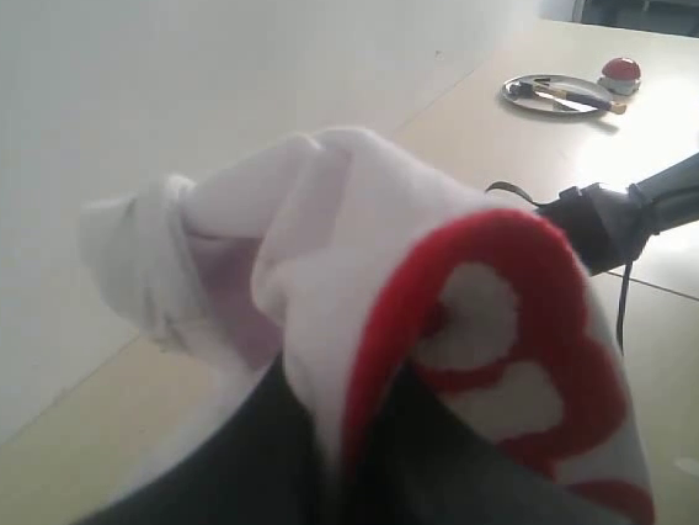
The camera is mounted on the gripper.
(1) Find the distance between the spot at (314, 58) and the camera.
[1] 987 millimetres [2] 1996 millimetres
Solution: 1
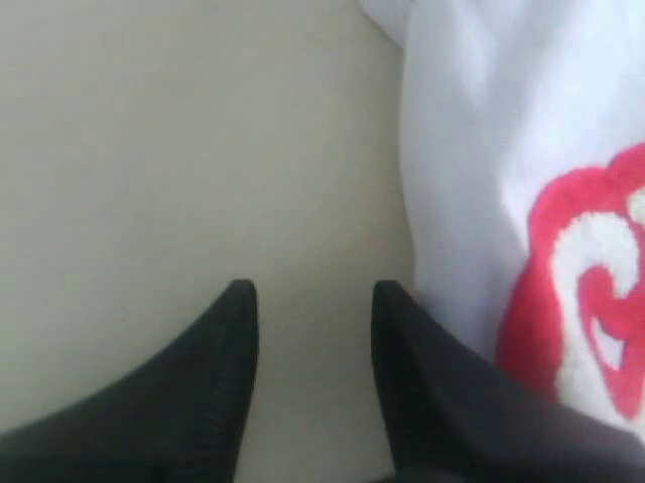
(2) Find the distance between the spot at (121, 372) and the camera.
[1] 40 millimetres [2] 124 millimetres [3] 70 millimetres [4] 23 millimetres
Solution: 2
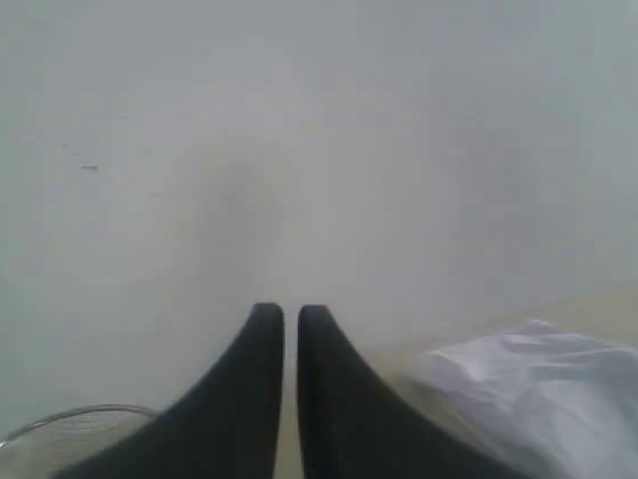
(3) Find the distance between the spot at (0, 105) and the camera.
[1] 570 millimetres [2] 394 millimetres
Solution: 1
